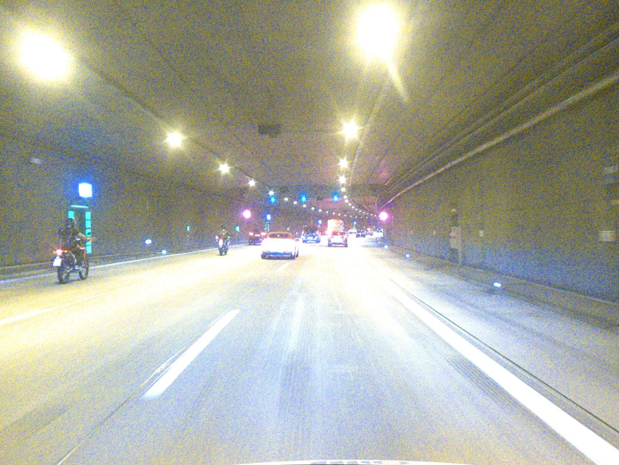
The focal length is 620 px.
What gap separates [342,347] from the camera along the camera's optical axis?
8372 mm

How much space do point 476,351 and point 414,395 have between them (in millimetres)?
2450

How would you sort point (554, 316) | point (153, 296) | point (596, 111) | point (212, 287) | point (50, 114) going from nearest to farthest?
point (554, 316)
point (596, 111)
point (153, 296)
point (212, 287)
point (50, 114)

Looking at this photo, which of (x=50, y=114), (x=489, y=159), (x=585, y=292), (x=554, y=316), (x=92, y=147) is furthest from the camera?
(x=92, y=147)

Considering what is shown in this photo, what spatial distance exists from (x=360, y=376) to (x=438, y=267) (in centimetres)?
1909

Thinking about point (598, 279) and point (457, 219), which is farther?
point (457, 219)

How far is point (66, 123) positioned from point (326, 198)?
56636 millimetres

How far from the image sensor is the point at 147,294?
14.9 metres

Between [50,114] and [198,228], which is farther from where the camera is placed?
[198,228]

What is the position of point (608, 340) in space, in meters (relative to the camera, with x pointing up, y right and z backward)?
(-1.49, 4.37, -9.01)

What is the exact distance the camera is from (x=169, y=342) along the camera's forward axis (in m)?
8.63

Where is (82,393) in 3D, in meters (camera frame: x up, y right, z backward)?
(-1.41, -2.08, -5.83)

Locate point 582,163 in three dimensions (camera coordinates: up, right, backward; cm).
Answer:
(143, 594, -1345)

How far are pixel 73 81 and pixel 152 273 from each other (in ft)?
26.6

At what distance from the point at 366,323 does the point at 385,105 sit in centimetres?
1010

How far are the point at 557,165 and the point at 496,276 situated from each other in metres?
5.38

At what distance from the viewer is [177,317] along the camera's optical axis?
10983mm

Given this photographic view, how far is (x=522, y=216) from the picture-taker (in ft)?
57.5

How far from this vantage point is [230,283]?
18153 mm

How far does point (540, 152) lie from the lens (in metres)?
16.0

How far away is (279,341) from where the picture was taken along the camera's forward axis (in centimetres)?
882

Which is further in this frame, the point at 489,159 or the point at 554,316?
the point at 489,159

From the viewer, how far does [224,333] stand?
9.35 m
